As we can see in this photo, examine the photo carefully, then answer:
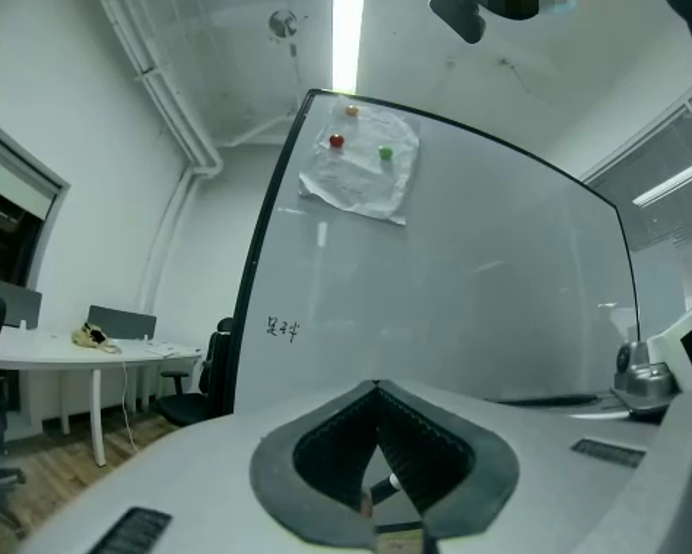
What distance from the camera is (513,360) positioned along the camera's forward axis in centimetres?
32.9

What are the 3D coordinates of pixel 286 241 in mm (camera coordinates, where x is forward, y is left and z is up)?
(354, 96, 56)

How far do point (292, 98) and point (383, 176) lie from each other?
264.2 cm

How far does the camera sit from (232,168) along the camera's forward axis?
2.493 metres

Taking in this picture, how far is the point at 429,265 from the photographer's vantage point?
358 millimetres

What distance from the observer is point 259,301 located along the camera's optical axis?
0.331m

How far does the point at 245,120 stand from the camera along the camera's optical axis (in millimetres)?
2404

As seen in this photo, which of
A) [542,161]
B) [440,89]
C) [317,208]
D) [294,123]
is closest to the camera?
[317,208]

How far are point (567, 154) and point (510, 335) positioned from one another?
7.177 feet

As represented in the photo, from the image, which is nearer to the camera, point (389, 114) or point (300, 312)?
point (300, 312)

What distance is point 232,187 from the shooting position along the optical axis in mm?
2433

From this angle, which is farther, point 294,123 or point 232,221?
point 232,221

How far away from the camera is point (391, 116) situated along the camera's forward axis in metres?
0.435

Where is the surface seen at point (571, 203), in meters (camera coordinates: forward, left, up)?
(0.432, -0.659, 0.220)

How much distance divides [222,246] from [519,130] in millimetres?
3660

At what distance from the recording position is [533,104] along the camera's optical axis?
4.793 ft

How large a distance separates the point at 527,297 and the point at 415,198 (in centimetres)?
31.0

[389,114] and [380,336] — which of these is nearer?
[380,336]

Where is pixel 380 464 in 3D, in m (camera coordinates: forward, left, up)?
(0.283, -0.044, -0.295)

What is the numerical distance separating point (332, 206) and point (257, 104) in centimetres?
290.4

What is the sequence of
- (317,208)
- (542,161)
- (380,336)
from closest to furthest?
(380,336)
(317,208)
(542,161)

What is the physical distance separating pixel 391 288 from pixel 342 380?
162 millimetres

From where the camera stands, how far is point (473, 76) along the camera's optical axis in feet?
4.916
